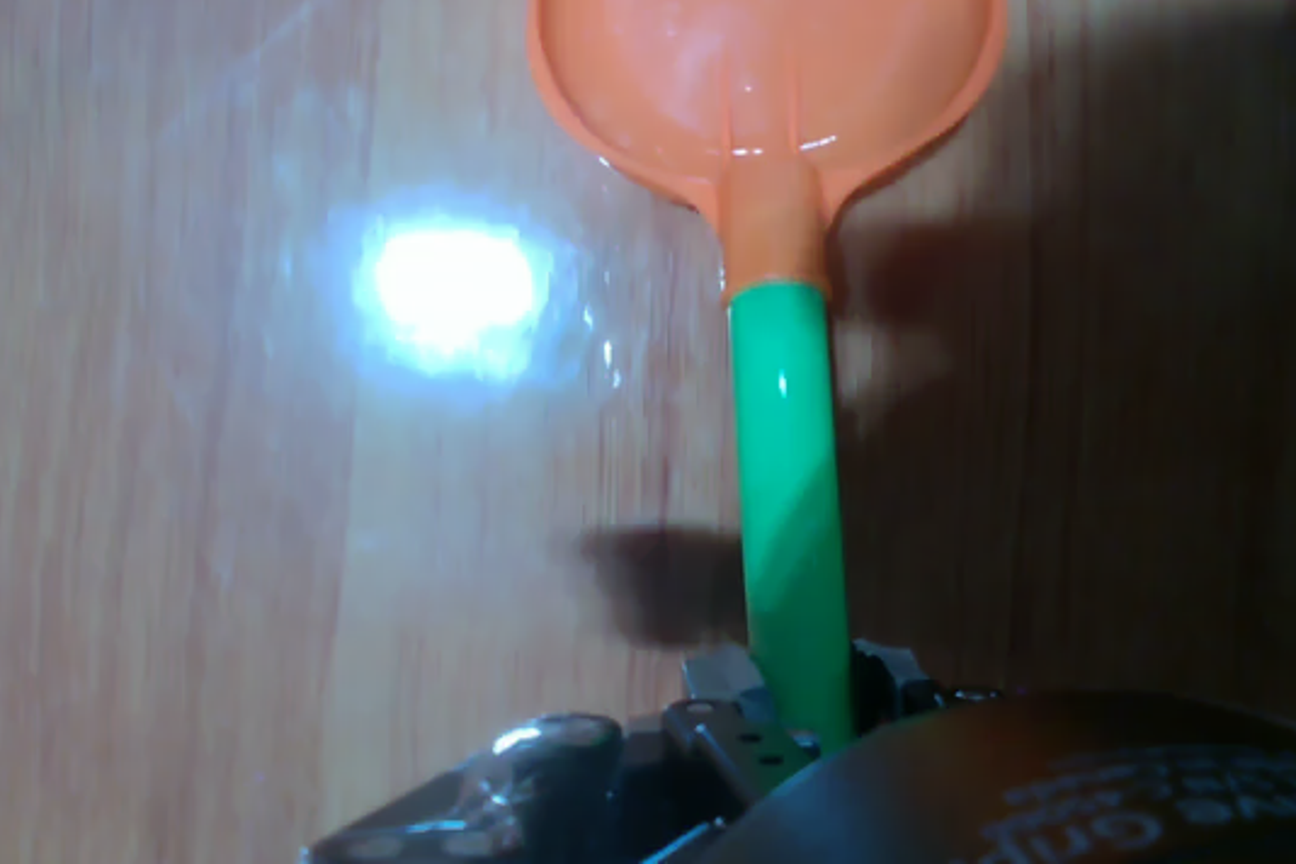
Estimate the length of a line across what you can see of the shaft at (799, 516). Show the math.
Physical size ≈ 1.6 cm
Edge pixels: (742, 521), (839, 514)
Apparent size = sqrt((839 - 742)^2 + (521 - 514)^2) = 97 px
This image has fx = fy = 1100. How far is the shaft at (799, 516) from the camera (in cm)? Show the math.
Distance from the camera = focal length * physical size / apparent size = 1100 * 1.6 / 97 = 18.1 cm
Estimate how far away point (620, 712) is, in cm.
28.8
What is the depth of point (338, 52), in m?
0.265
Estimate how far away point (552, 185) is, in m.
0.268
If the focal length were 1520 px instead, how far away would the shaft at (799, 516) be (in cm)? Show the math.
Distance from the camera = focal length * physical size / apparent size = 1520 * 1.6 / 97 = 25.1 cm
